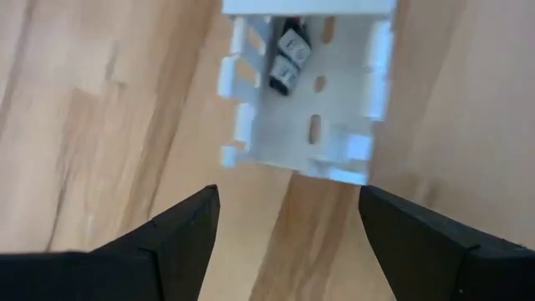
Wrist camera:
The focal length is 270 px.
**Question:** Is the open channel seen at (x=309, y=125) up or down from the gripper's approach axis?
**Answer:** up

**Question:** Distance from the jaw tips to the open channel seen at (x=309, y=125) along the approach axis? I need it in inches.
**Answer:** 1.1

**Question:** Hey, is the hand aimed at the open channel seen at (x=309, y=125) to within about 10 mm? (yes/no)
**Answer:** No

